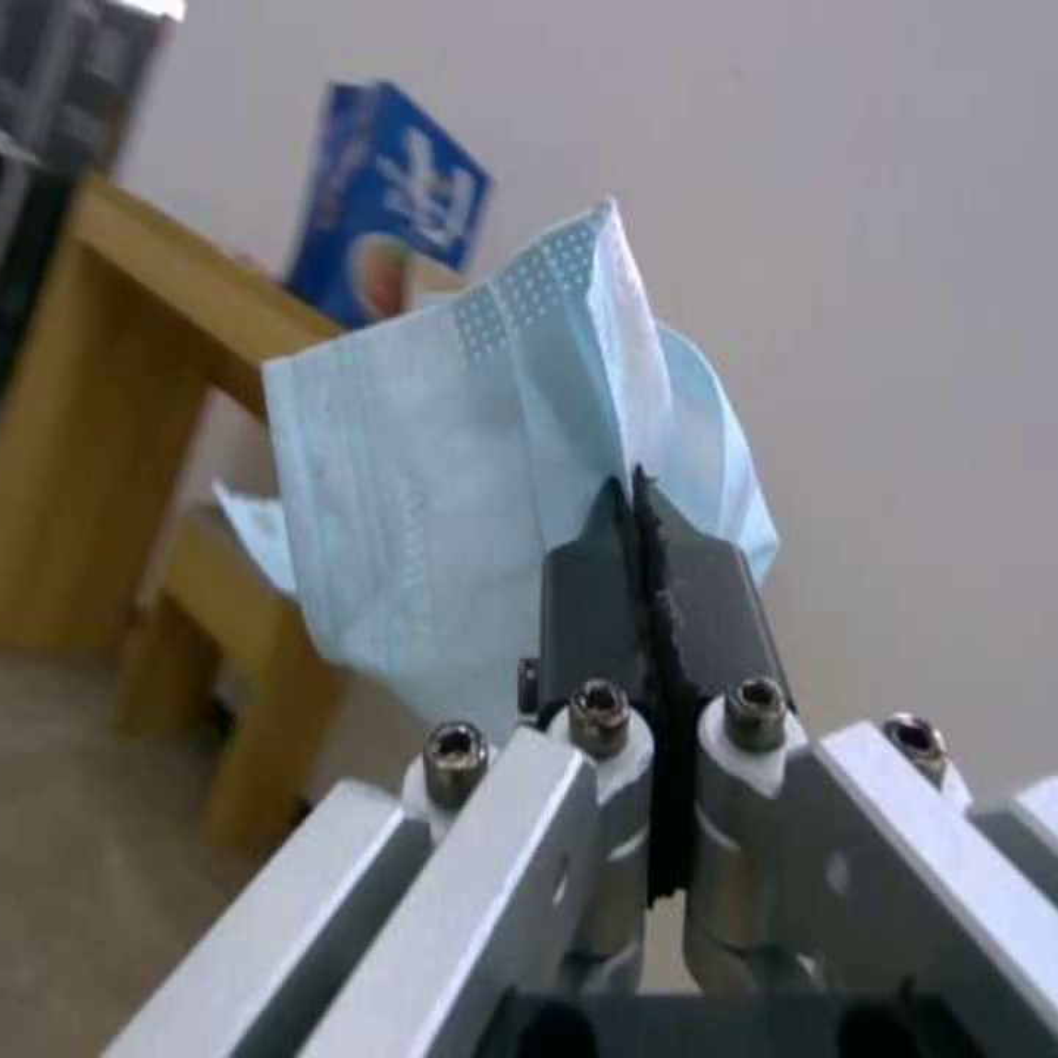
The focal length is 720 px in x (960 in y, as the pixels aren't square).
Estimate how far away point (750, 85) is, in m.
1.182
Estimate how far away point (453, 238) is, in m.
1.209
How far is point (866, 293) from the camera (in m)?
1.090
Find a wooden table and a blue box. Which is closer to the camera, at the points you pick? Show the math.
Wooden table: at (94, 385), depth ≈ 146.2 cm
Blue box: at (390, 190), depth ≈ 110.4 cm
Compare the depths: 110.4 < 146.2
Closer to the camera: blue box
